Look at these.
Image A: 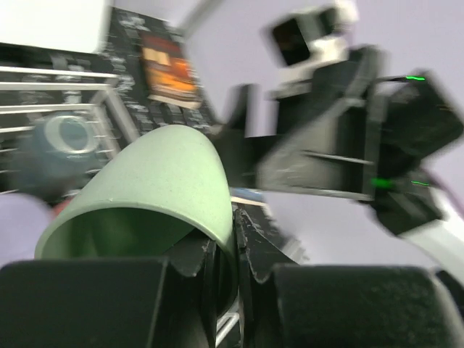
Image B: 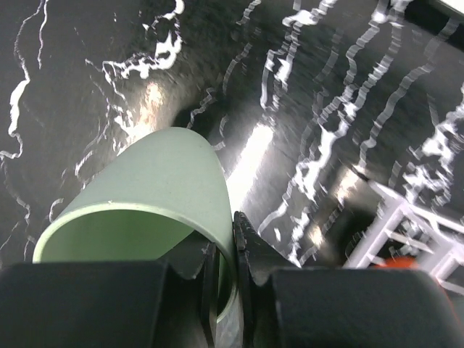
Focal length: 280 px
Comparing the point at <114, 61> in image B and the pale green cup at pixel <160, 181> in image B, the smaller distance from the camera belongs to the pale green cup at pixel <160, 181> in image B.
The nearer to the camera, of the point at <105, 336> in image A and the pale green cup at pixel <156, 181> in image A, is the point at <105, 336> in image A.
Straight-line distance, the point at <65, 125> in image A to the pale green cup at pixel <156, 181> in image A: 26.4 centimetres.
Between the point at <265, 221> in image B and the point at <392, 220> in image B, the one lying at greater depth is the point at <265, 221> in image B.
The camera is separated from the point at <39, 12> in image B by 20.2 centimetres.
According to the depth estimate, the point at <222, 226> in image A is 10.2 centimetres from the camera.
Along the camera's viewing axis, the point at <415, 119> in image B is 24.0 centimetres out.
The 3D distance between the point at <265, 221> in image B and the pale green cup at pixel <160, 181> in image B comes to 18.5 centimetres.
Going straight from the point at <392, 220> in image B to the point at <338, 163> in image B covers 6.6 centimetres.
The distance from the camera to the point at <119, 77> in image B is 22.0 centimetres.
